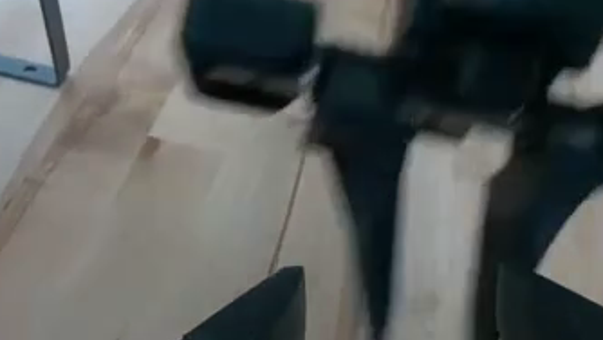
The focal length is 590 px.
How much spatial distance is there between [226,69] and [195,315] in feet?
0.434

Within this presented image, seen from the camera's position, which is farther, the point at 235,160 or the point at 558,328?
the point at 235,160

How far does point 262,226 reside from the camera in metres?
0.300

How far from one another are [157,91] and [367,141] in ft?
0.708

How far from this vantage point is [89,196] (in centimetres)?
29.8

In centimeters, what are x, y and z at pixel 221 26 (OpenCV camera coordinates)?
(-2.2, -4.0, 16.6)

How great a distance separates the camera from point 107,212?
0.961 ft

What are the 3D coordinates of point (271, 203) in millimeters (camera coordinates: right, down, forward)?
(-15, 18, 311)

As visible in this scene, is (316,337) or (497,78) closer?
(497,78)

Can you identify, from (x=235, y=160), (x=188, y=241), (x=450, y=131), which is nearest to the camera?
(x=450, y=131)

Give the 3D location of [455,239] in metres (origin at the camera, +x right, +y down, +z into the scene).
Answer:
(0.084, 0.038, 0.311)

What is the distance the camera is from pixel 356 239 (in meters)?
0.179

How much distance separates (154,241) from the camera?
285 millimetres

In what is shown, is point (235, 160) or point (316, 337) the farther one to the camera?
point (235, 160)

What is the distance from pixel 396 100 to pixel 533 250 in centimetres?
6.4

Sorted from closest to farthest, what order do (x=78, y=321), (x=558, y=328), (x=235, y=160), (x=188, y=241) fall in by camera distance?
1. (x=558, y=328)
2. (x=78, y=321)
3. (x=188, y=241)
4. (x=235, y=160)

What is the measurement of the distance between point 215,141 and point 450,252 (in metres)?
0.144

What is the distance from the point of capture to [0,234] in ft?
0.908

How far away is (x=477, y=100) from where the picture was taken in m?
0.180

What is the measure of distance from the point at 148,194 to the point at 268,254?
0.069 meters

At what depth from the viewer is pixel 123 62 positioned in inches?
14.71

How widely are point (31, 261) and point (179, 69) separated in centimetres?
15.5

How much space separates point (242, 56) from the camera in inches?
6.49
